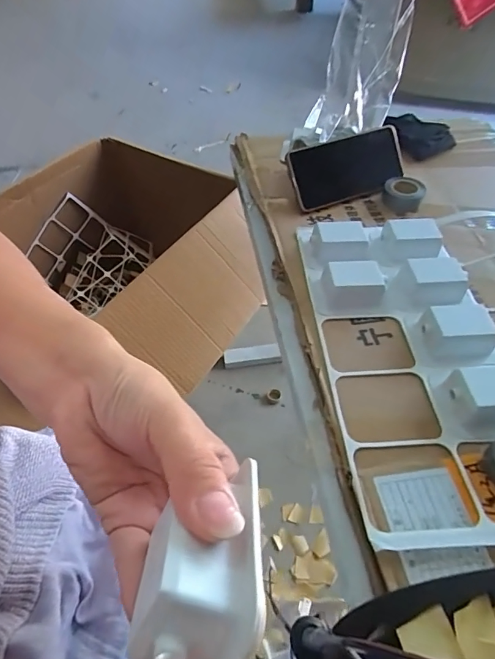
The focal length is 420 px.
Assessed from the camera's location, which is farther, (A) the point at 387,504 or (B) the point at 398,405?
(B) the point at 398,405

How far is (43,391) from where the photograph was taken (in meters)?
0.219

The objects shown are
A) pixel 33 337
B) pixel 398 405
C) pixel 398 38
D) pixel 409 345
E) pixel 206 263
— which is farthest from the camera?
pixel 206 263

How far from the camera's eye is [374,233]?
52.4cm

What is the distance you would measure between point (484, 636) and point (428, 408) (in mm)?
161

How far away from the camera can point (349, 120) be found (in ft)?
1.939

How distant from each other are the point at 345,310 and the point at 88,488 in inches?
12.05

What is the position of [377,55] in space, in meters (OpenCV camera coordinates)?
(0.192, -0.404, 0.629)

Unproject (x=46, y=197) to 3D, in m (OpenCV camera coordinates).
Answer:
(-0.430, -0.283, 0.887)

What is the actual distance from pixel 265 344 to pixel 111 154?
616 mm

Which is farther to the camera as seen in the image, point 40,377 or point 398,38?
point 398,38

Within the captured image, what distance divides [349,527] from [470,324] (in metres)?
0.211

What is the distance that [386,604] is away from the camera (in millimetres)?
269

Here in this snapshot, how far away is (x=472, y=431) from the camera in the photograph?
351mm

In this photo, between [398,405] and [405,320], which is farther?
[405,320]

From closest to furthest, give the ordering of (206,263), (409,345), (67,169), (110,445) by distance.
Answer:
1. (110,445)
2. (409,345)
3. (206,263)
4. (67,169)

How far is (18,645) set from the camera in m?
0.223

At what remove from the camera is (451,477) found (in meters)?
0.330

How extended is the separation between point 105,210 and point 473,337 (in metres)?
0.947

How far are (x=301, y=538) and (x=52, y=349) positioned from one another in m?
0.802

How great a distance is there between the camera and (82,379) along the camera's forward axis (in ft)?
0.695

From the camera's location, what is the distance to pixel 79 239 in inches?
40.63

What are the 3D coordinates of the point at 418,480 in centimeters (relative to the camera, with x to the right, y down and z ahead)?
(13.1, 11.6, 32.8)
